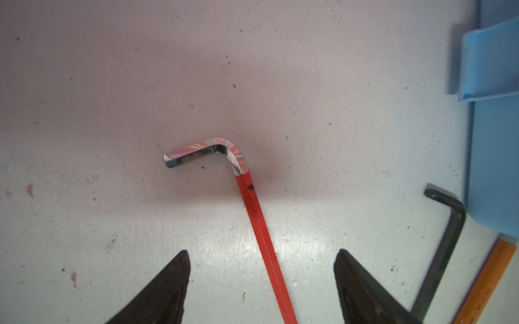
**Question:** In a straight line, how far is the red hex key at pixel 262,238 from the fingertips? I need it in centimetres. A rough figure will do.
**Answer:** Around 4cm, I'd say.

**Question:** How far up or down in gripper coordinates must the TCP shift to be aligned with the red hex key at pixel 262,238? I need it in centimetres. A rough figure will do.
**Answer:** You'd move 2cm down.

